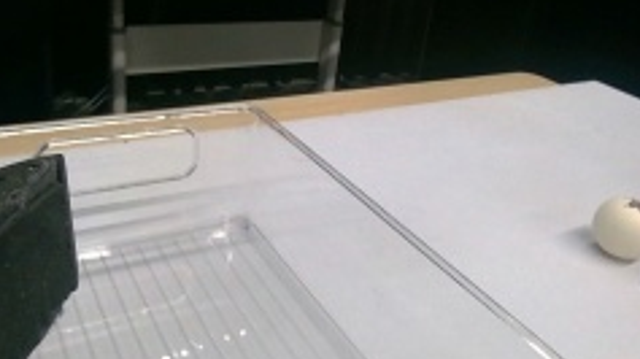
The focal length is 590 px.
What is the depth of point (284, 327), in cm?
29.5
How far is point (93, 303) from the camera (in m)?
0.296
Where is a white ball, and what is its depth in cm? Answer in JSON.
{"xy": [625, 217], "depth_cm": 37.0}
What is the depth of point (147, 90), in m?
2.121
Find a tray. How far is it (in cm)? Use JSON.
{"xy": [271, 333], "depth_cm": 29.0}
